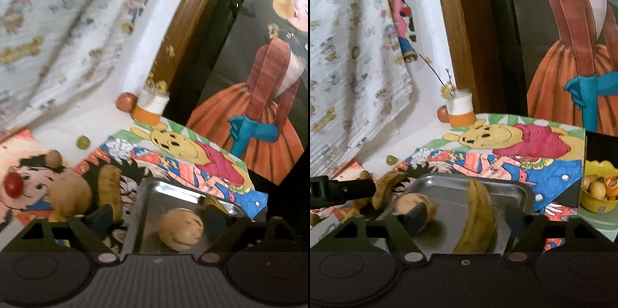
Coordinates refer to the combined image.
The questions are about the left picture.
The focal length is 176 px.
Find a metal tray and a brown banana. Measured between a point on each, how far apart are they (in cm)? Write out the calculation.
Metal tray: at (171, 192), depth ≈ 29.4 cm
Brown banana: at (109, 186), depth ≈ 21.4 cm
Offset across the image ≈ 8.5 cm
Depth offset = 29.4 - 21.4 = 8.0 cm
Distance = √(offset across the image² + depth offset²) = √(8.5² + 8.0²) = 11.7 cm
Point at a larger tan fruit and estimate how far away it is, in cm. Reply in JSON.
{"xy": [70, 193], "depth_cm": 16.9}
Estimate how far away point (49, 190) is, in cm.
17.1
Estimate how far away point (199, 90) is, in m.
0.713
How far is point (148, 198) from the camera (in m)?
0.264
